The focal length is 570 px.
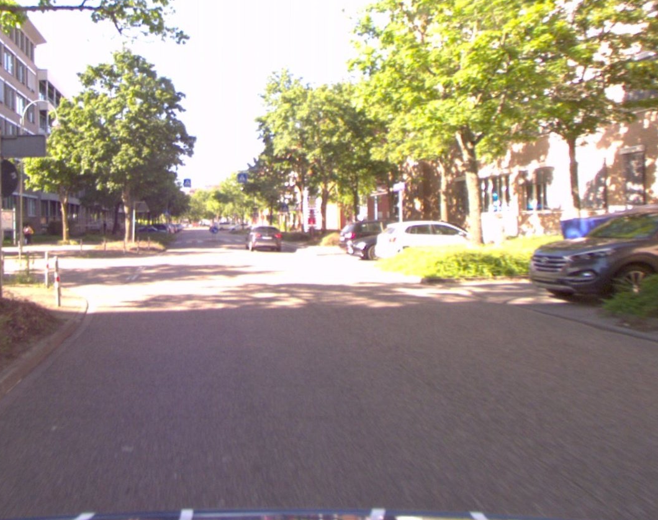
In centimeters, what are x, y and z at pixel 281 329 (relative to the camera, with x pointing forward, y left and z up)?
(893, 85, -108)

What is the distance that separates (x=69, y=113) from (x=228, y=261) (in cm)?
1682

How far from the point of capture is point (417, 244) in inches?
791

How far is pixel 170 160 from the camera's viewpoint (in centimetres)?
3683

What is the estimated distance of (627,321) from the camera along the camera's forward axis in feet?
31.5

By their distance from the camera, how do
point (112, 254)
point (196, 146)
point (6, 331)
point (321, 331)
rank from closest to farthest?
point (6, 331)
point (321, 331)
point (112, 254)
point (196, 146)

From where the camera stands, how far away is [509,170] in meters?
35.9

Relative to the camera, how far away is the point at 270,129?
4313cm

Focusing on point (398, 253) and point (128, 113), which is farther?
point (128, 113)

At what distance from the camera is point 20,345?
6.31 metres

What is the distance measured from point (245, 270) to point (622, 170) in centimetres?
1751

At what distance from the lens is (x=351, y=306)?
459 inches

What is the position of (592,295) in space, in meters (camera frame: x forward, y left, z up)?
(10.67, -4.03, -0.55)

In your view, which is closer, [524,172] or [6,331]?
[6,331]

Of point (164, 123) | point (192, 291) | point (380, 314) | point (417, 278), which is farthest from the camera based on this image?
point (164, 123)

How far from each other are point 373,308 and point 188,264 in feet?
39.5

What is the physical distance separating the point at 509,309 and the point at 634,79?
1569cm

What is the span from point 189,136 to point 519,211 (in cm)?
1982

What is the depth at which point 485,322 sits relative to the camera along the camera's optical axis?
10452mm

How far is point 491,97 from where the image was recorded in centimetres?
1995

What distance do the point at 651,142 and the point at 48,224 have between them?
56936 mm

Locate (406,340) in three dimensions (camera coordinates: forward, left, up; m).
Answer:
(8.43, -0.92, -1.11)

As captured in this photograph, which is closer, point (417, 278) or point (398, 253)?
point (417, 278)
